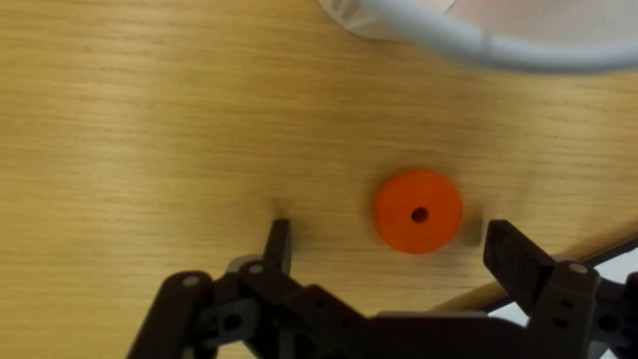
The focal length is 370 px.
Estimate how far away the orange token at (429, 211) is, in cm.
15.0
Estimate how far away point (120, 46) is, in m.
0.136
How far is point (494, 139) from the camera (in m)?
0.152
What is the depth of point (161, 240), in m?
0.157
